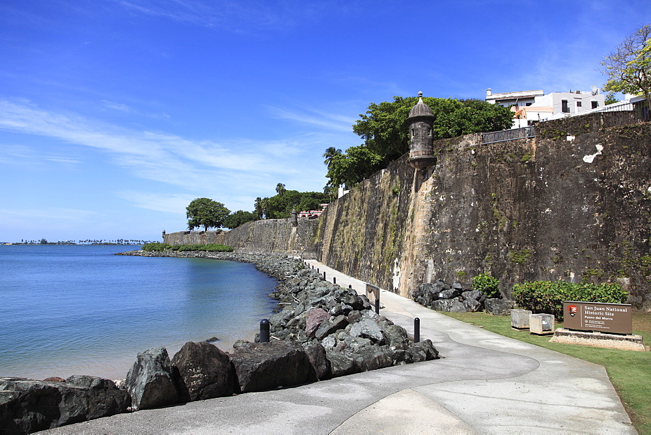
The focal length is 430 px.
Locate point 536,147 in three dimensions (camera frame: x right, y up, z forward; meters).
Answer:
(9.31, 3.10, 18.81)

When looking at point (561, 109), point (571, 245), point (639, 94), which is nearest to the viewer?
point (571, 245)

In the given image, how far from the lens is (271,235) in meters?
77.2

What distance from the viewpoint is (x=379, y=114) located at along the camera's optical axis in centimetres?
3931

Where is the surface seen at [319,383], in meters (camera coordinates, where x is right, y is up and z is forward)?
(-0.12, -3.23, 8.30)

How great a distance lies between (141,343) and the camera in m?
17.9

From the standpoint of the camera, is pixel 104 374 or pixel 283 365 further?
pixel 104 374

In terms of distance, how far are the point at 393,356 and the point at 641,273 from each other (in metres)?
11.6

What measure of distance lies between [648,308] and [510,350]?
8.02 meters

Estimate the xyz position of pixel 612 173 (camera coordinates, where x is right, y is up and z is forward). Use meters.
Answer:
(11.30, 1.73, 16.77)

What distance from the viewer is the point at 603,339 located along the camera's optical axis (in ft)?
36.8

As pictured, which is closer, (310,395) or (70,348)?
(310,395)

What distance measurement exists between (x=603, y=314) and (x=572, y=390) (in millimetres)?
4554

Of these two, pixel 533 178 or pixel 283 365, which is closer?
pixel 283 365

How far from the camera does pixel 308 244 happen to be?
65.4m

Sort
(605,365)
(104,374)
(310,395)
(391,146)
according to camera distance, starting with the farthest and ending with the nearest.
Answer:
(391,146)
(104,374)
(605,365)
(310,395)

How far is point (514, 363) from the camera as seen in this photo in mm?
9820

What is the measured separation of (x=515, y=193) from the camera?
19.0m

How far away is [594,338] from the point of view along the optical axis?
11.4 meters

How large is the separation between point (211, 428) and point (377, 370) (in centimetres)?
456

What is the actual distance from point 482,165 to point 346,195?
76.4 ft

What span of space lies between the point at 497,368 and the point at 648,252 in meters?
10.5

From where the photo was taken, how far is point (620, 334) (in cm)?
1109
